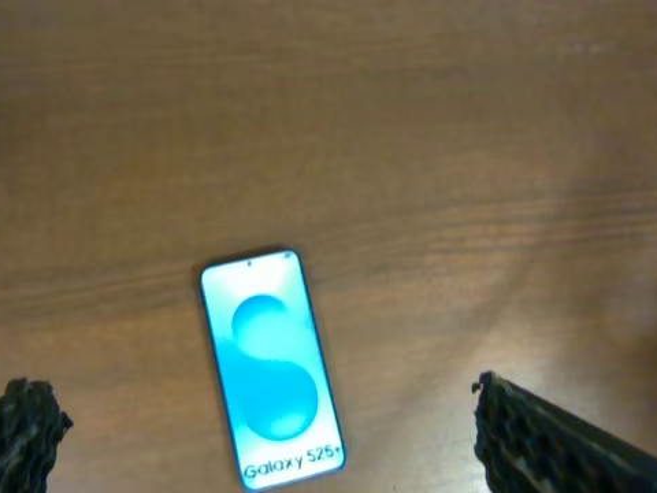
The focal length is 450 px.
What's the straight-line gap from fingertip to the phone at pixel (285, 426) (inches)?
approx. 9.0 inches
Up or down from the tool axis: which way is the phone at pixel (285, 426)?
down
